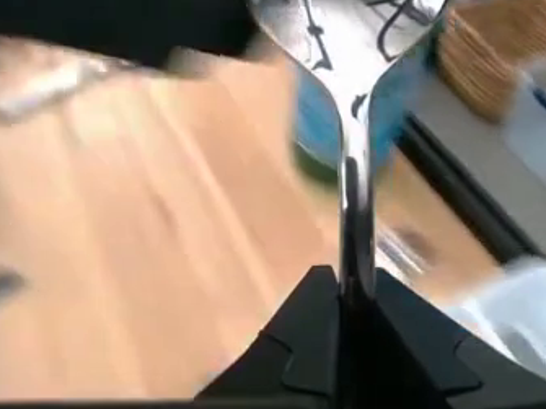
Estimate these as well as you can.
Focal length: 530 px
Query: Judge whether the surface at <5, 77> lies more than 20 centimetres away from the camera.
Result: yes
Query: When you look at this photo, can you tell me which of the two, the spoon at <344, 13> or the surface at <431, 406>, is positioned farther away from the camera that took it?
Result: spoon at <344, 13>
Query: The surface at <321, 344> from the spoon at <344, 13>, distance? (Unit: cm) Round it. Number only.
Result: 6
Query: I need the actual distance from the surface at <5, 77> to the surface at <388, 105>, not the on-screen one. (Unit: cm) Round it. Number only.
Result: 33
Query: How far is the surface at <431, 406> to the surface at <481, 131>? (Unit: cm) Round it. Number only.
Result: 184
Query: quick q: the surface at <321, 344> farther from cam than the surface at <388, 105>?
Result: no
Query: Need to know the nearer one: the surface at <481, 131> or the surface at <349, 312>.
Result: surface at <349, 312>
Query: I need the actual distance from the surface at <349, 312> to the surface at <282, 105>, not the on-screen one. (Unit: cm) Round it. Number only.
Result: 38
